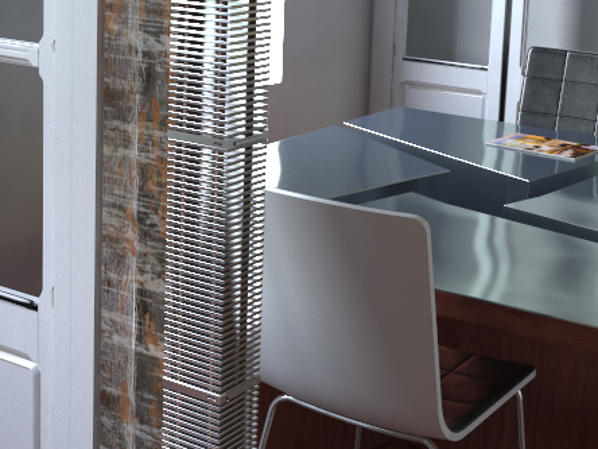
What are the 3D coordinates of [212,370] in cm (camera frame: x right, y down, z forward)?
(-13, 22, 186)

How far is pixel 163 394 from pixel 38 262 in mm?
349

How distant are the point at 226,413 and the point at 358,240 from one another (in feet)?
1.34

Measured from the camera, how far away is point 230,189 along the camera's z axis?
1.78m

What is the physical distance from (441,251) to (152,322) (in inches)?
38.0

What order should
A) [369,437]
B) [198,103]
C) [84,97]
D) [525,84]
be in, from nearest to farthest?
[198,103] < [84,97] < [369,437] < [525,84]

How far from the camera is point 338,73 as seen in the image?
5.02 metres

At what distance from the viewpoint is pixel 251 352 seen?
1905 mm

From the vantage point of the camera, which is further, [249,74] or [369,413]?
[369,413]

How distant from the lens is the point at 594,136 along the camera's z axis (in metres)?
3.99

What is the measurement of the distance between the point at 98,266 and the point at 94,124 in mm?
241

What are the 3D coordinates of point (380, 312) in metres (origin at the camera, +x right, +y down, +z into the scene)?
(0.14, 0.15, 2.16)

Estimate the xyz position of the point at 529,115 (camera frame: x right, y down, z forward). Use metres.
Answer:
(0.81, -0.38, 4.20)

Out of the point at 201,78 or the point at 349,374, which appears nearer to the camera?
the point at 201,78

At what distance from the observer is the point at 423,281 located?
2.09 meters

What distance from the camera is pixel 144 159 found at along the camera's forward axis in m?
1.87

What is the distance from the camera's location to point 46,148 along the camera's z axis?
2017mm

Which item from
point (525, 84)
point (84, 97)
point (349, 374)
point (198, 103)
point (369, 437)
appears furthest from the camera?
point (525, 84)

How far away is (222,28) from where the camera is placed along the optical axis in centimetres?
170

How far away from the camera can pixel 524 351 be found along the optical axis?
2964 mm

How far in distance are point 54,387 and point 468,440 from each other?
4.46 feet

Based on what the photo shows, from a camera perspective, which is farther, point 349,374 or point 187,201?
point 349,374

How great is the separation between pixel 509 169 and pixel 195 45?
75.9 inches
